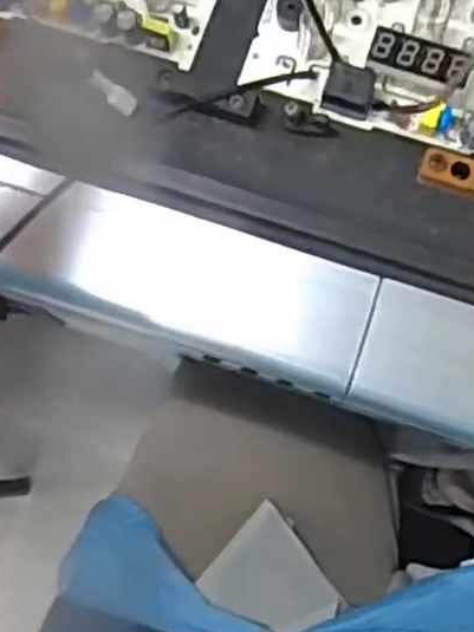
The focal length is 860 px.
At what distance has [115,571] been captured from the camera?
51.8 centimetres

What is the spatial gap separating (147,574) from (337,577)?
0.457 ft

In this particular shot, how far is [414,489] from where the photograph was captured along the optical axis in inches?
37.85

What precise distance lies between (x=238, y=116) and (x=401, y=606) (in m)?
0.293

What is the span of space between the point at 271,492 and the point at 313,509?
32 mm

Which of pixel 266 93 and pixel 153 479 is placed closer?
pixel 266 93

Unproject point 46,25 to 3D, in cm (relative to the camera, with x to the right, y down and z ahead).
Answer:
(-7.8, -12.0, 35.2)

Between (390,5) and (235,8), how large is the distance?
6.6cm

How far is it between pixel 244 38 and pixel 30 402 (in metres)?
0.843

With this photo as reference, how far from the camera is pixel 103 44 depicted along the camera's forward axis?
0.353m

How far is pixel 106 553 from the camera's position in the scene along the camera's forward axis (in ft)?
1.753

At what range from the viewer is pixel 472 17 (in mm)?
345

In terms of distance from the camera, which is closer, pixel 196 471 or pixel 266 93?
pixel 266 93

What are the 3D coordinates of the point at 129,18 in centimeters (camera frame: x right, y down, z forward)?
(-4.4, -12.1, 34.4)

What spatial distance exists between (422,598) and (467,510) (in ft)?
1.407

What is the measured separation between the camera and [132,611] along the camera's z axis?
49.3 cm

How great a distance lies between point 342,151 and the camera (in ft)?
1.131

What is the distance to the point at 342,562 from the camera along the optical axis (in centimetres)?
57.1

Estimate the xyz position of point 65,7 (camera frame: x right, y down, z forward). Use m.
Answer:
(-0.071, -0.127, 0.351)

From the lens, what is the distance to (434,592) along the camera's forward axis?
0.492 metres
